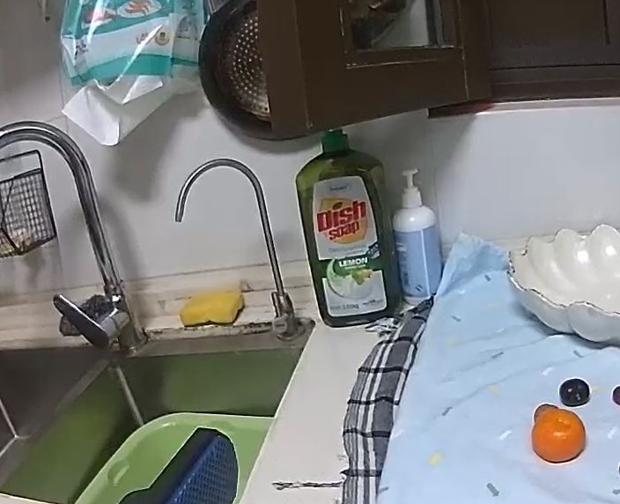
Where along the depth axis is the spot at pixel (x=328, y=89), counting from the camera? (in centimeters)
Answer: The spot at pixel (x=328, y=89) is at a depth of 51.0 cm.
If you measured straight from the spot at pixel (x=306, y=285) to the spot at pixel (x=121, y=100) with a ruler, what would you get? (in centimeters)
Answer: distance from the spot at pixel (x=306, y=285) to the spot at pixel (x=121, y=100) is roughly 38.3 cm
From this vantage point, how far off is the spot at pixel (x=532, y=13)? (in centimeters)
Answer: Looking through the camera, the spot at pixel (x=532, y=13) is about 77.1 cm away.
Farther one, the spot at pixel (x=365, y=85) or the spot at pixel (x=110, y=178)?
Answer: Of the two, the spot at pixel (x=365, y=85) and the spot at pixel (x=110, y=178), the farther is the spot at pixel (x=110, y=178).
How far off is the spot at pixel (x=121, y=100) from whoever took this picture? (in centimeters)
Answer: The distance from the camera to the spot at pixel (x=121, y=100) is 70.7 cm.
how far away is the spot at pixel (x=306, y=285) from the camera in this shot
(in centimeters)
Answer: From the viewpoint of this photo, the spot at pixel (x=306, y=285) is 80.1 cm away.
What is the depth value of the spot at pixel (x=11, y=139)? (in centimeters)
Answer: As far as I can tell, the spot at pixel (x=11, y=139) is 71.7 cm from the camera.
